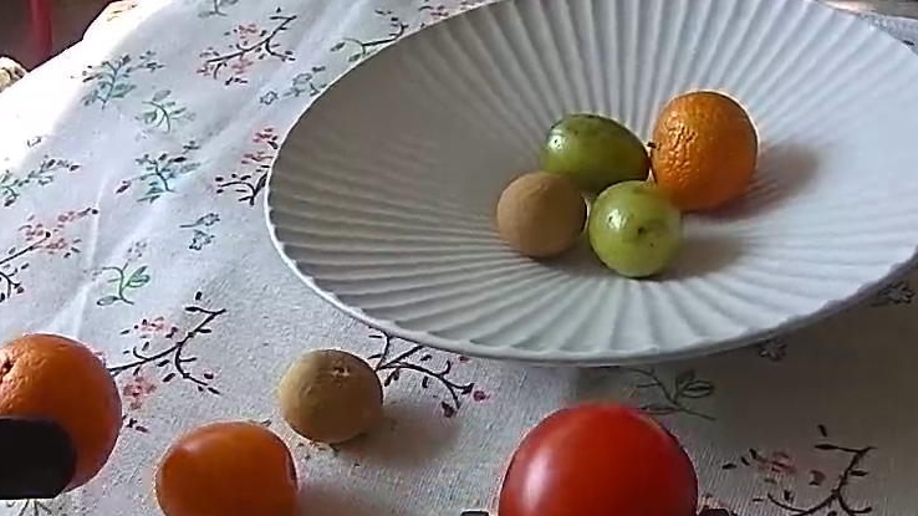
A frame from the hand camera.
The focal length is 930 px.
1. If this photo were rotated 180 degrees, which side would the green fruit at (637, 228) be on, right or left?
left
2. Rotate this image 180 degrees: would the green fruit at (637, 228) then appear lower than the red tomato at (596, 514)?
yes
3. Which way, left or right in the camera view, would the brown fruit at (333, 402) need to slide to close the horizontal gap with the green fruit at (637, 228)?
right
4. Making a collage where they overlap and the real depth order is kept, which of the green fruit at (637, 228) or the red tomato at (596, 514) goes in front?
the red tomato
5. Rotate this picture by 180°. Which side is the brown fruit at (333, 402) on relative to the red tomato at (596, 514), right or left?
right
